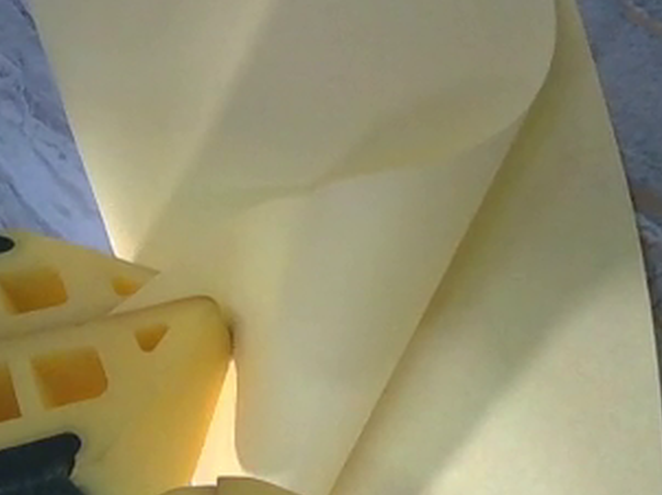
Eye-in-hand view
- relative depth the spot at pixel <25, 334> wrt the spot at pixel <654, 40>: 3.7 centimetres
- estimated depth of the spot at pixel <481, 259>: 11.0 centimetres
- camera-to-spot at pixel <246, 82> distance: 13.0 centimetres
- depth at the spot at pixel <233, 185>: 13.8 centimetres
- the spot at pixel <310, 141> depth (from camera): 12.5 centimetres
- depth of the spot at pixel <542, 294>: 10.6 centimetres
